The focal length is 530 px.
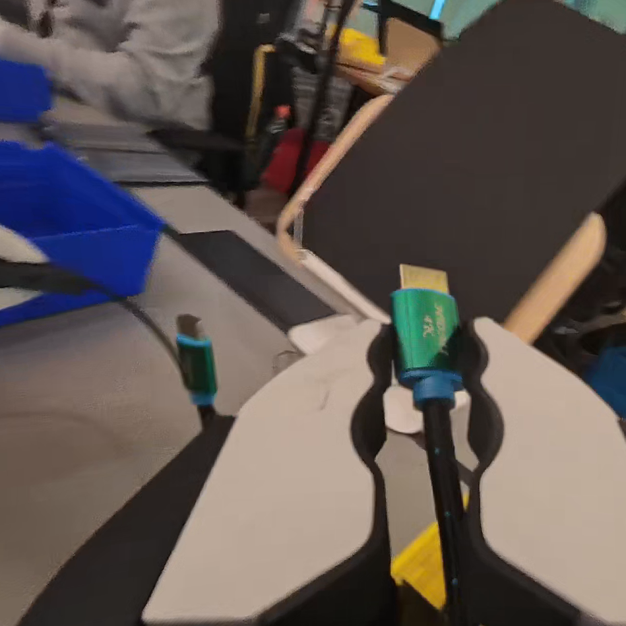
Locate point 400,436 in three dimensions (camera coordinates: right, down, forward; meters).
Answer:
(0.107, 0.148, 0.615)

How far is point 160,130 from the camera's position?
144.5 centimetres

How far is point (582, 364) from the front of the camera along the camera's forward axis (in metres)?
2.226

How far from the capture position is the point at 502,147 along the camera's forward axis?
1.893 feet

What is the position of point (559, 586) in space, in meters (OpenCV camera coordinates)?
(0.030, 0.034, 0.058)

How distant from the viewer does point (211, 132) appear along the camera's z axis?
5.078 feet

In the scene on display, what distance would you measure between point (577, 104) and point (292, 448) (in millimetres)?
617

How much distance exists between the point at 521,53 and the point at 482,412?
660mm

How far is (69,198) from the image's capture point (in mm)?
779

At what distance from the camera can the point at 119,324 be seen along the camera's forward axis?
0.668 meters

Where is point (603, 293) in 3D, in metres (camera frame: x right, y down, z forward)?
(1.006, -0.072, 1.679)

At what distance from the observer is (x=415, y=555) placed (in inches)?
14.15

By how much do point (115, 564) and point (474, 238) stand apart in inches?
20.82

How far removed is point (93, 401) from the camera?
21.97 inches

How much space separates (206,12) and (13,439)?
1.121 m

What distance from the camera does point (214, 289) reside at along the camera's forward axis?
2.564 feet
